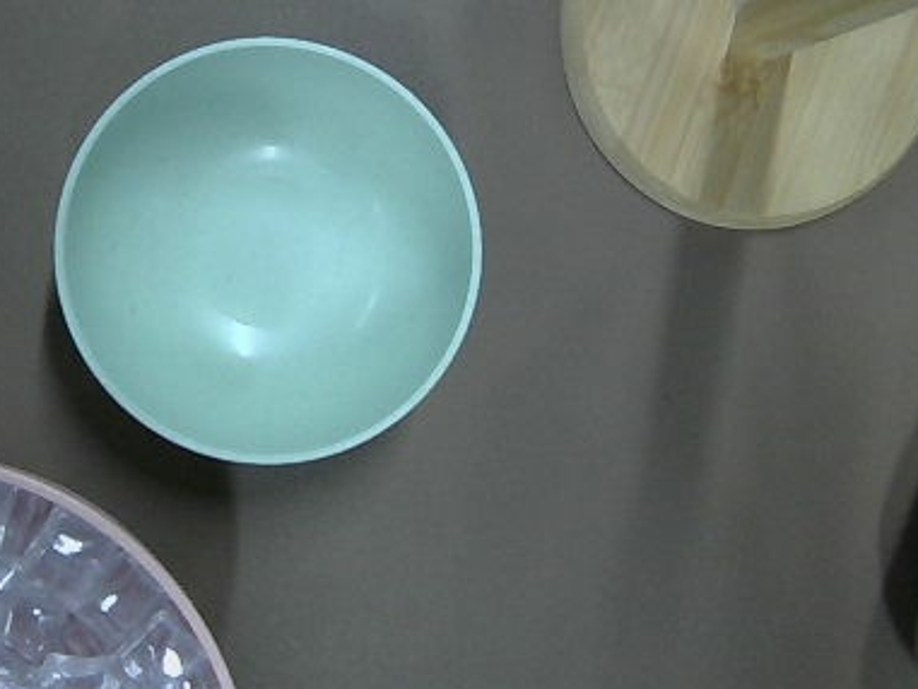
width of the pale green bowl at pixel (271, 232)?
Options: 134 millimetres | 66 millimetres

134 millimetres

